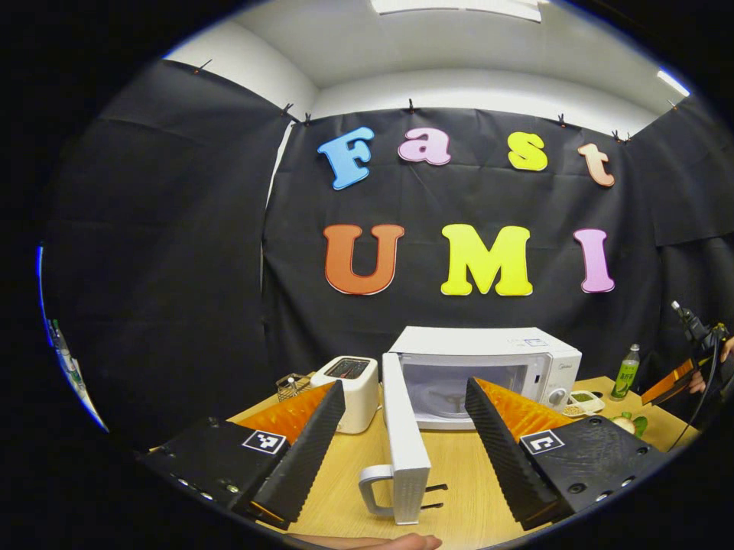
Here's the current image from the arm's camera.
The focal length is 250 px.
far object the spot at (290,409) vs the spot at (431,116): spot at (431,116)
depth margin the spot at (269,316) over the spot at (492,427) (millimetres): 890
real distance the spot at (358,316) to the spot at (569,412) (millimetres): 772
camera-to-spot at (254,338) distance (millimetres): 895
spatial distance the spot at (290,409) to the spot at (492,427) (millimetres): 97
